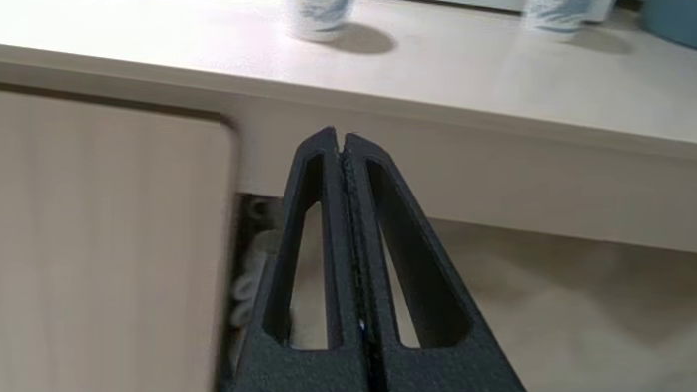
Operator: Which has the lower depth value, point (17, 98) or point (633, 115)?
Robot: Point (17, 98)
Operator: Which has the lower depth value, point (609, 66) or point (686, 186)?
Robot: Point (686, 186)
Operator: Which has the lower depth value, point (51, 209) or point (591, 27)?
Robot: Point (51, 209)
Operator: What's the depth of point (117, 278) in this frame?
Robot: About 22.2 inches
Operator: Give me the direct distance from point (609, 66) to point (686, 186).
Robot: About 5.6 inches
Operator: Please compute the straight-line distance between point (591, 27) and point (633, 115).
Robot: About 8.7 inches
